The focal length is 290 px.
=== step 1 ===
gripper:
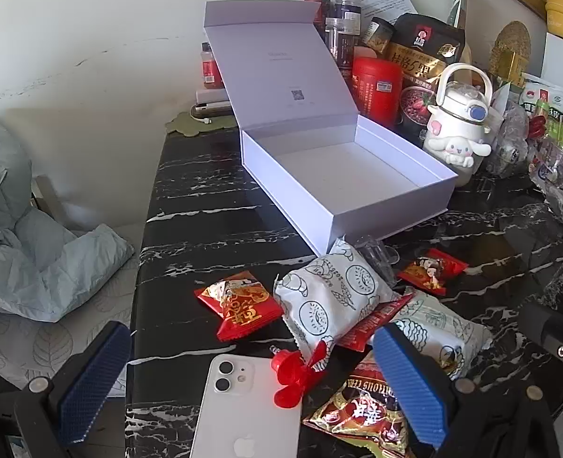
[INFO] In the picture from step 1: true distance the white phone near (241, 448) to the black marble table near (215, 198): 11.6 inches.
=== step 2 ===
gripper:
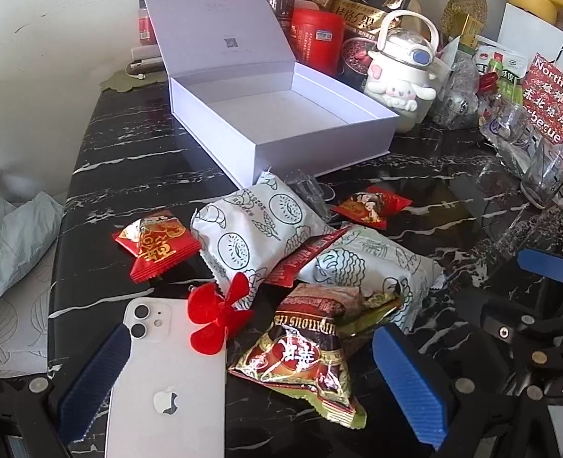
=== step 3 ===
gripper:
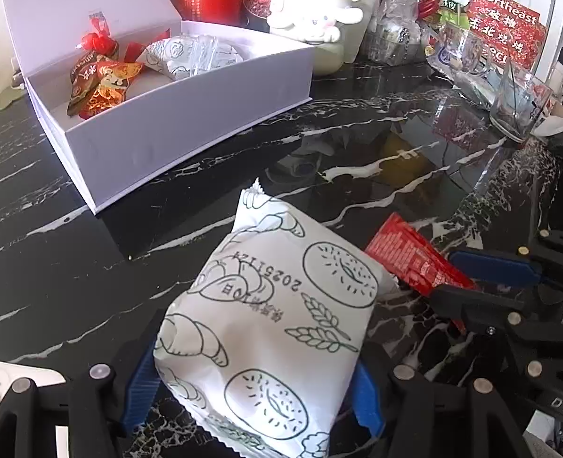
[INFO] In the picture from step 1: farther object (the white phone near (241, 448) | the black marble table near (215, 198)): The black marble table.
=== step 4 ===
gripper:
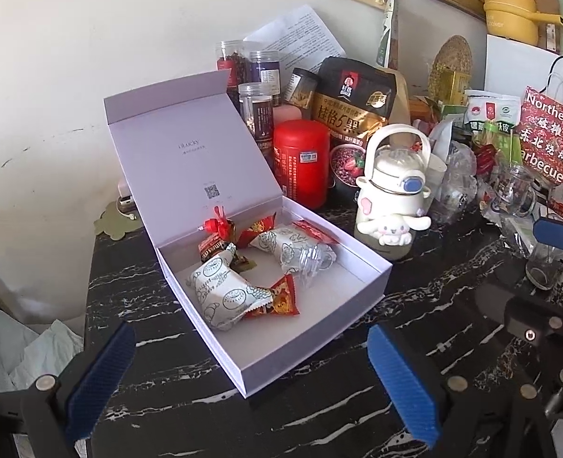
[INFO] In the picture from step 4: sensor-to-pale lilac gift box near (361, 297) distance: 12.6 inches.
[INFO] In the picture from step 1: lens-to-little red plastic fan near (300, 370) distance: 6.9 inches.
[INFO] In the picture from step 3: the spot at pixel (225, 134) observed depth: 8.3 inches.
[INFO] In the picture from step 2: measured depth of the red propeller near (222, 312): 6.3 inches.
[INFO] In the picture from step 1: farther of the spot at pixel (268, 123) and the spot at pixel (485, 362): The spot at pixel (268, 123).
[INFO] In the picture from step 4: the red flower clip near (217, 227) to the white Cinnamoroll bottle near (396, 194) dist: 9.6 inches.
